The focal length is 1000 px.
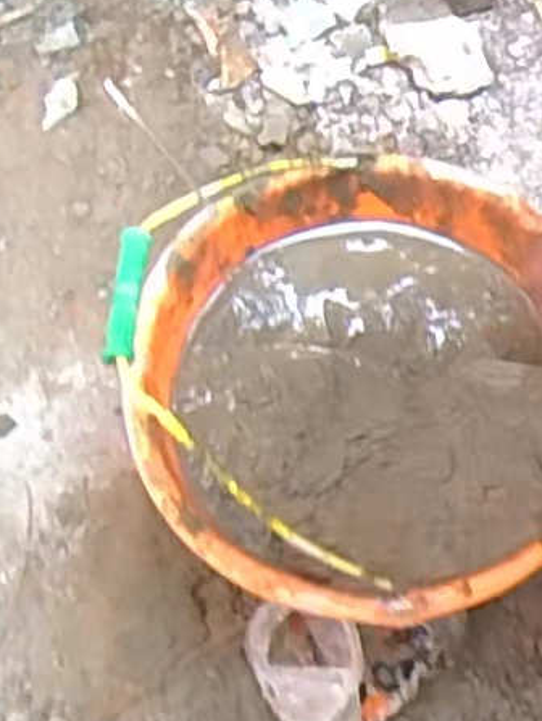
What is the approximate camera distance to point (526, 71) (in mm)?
889

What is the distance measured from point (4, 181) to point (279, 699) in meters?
0.47

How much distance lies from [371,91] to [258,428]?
15.30 inches

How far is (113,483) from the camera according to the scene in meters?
0.77

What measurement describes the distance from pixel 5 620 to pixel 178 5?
0.53m

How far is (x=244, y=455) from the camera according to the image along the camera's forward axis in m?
0.63

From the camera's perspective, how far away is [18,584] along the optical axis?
0.75 meters

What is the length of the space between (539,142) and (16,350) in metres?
0.48

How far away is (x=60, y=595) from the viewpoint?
0.74m

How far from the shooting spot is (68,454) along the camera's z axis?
77.6cm

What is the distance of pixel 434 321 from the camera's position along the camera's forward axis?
66.6 centimetres

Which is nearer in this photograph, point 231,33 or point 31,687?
point 31,687

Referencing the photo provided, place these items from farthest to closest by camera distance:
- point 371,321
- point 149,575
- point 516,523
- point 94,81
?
point 94,81 → point 149,575 → point 371,321 → point 516,523

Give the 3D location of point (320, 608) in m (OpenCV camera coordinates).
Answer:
(0.027, 0.132, 0.553)

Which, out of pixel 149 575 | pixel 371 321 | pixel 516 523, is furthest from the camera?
pixel 149 575

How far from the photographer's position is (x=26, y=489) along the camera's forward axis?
76.8 cm

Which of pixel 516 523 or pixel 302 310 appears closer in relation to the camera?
pixel 516 523

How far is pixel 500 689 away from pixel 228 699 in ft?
0.63

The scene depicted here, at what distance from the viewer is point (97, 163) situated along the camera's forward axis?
2.768 feet

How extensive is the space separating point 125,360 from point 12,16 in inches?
20.69

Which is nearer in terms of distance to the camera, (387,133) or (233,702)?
(233,702)

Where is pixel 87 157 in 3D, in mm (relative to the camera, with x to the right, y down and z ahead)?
(-155, -172, 845)

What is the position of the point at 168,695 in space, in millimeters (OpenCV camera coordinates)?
(-70, 230, 728)
